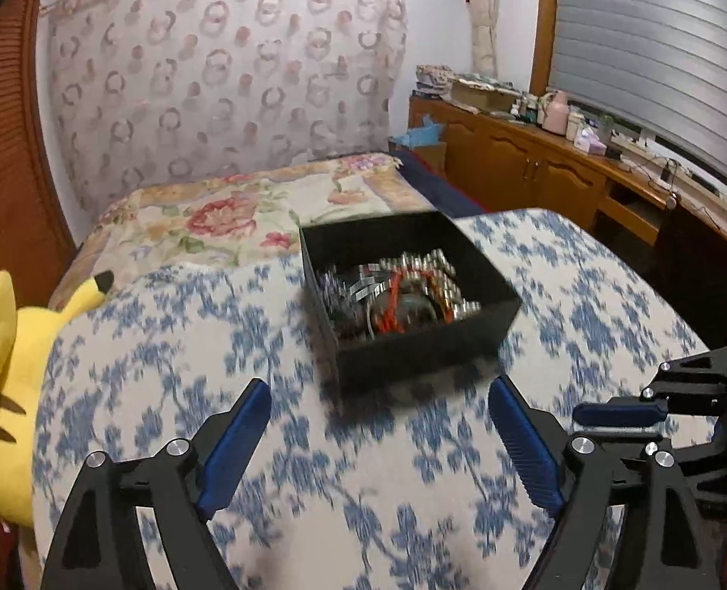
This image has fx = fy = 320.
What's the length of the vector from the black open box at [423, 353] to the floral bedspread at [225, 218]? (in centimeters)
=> 97.8 cm
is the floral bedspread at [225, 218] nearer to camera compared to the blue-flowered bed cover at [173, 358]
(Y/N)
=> N
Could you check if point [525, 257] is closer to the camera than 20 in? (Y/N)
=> Y
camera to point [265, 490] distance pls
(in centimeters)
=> 15.5 cm
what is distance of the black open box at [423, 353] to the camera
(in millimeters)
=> 196 mm
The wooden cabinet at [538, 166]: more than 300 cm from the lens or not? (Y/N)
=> N
